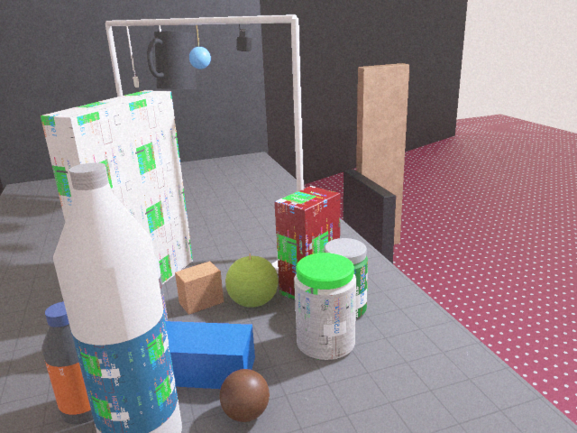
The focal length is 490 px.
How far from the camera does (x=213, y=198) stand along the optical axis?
124.4cm

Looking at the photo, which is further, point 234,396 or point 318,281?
point 318,281

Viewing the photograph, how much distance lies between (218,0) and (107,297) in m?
1.199

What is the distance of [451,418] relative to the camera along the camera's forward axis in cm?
55.8

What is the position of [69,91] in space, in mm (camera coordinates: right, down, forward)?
(-609, -348, 1378)

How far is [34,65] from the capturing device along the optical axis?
132.8 centimetres

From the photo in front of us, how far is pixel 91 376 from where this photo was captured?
474 mm

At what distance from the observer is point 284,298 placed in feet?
2.631

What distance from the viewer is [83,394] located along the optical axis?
1.834ft

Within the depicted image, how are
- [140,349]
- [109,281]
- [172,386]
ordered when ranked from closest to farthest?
[109,281] < [140,349] < [172,386]

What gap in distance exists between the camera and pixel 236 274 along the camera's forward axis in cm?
74.8

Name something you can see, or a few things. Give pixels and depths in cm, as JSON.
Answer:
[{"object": "mug", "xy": [172, 59], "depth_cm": 99.0}, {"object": "block", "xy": [208, 352], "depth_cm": 59.8}, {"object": "ball", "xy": [199, 58], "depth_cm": 91.4}, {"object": "bottle", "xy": [115, 310], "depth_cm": 44.3}]

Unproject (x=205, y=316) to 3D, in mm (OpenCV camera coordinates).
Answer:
(-129, 154, 763)

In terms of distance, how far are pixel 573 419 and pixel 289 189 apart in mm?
1336

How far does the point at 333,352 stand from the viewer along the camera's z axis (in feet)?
2.116

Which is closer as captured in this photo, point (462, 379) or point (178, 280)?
point (462, 379)

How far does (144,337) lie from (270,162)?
3.537 ft

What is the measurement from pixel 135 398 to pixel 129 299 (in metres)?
0.110
